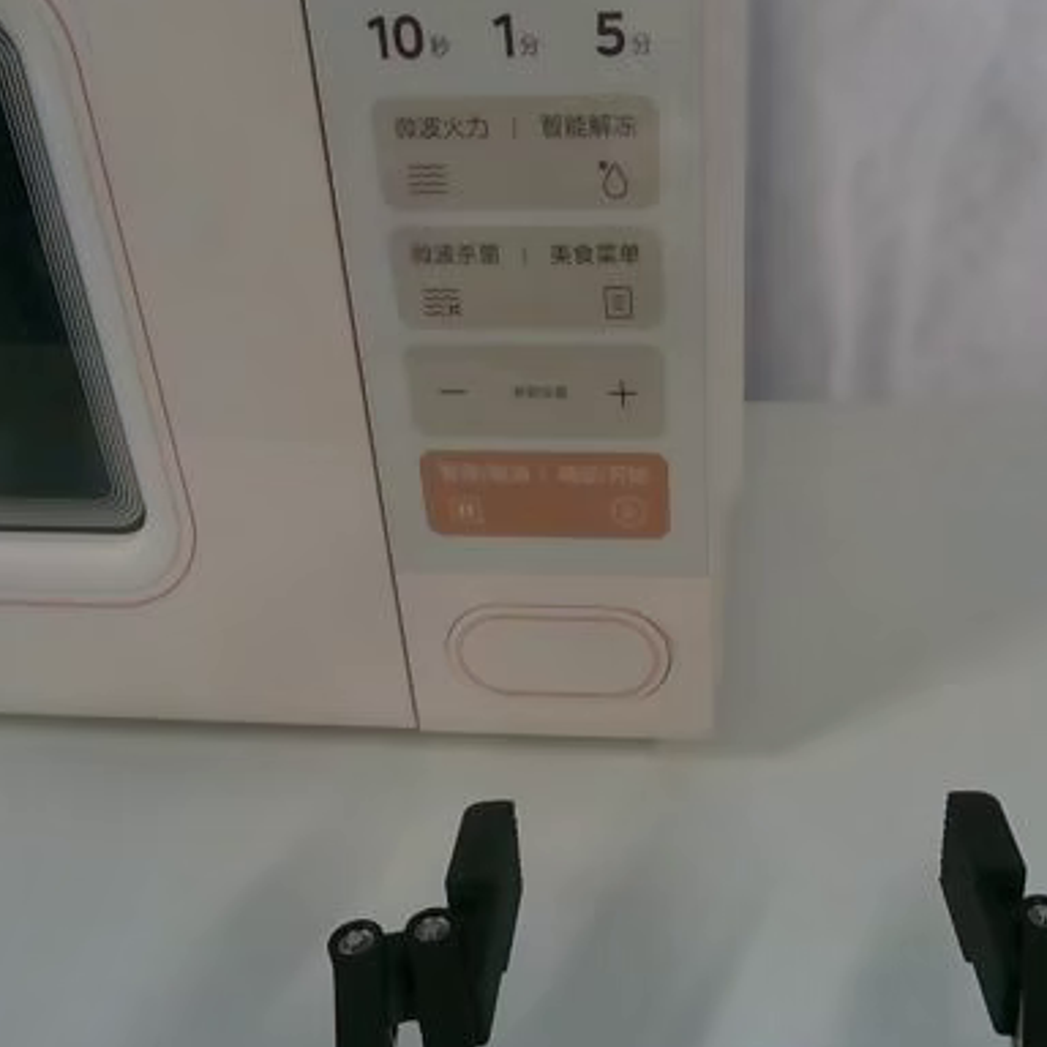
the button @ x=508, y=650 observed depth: 28 centimetres
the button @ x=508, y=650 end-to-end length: 6 centimetres
